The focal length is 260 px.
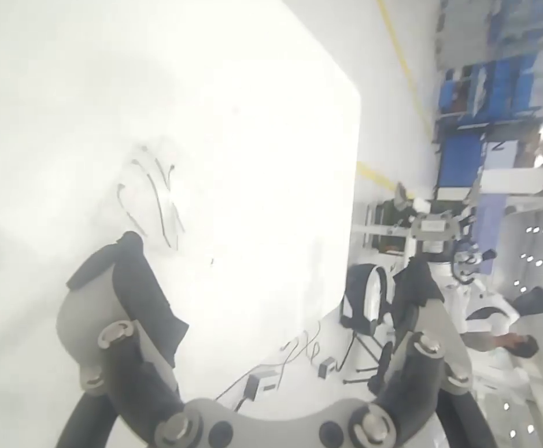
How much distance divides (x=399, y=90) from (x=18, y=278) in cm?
404.2

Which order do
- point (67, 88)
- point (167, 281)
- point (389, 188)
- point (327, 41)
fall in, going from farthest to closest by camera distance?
point (389, 188) → point (327, 41) → point (167, 281) → point (67, 88)

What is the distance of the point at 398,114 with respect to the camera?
3482 millimetres

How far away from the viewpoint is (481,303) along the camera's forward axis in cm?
185.4

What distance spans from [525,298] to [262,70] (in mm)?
2517

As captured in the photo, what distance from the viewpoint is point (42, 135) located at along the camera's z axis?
217 mm

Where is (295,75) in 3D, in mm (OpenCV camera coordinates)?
(44, -255, 483)

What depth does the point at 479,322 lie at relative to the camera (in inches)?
71.19

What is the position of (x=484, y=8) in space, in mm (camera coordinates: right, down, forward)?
(3475, -3452, 4455)

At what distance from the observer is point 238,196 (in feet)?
1.275

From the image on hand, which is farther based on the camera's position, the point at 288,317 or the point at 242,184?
the point at 288,317

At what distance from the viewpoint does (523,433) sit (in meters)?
4.869

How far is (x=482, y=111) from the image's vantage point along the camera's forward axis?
566.6 cm

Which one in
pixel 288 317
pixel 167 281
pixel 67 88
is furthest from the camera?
pixel 288 317

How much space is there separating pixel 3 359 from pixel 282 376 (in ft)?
6.304

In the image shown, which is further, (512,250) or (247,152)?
(512,250)

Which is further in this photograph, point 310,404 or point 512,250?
point 512,250

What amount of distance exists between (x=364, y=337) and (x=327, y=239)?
9.814ft

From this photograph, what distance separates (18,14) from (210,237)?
0.783ft

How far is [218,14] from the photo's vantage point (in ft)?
1.142

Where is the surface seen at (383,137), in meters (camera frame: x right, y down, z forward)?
(1.334, -0.994, 3.112)

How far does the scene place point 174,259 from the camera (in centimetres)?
30.9

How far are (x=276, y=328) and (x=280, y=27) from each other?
51.6 cm
